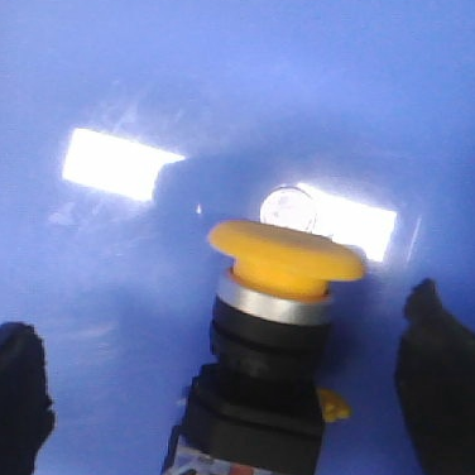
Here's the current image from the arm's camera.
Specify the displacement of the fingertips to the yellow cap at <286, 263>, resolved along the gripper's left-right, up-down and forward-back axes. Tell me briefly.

Roughly 1.5 cm to the right, 1.5 cm up and 2.6 cm forward.

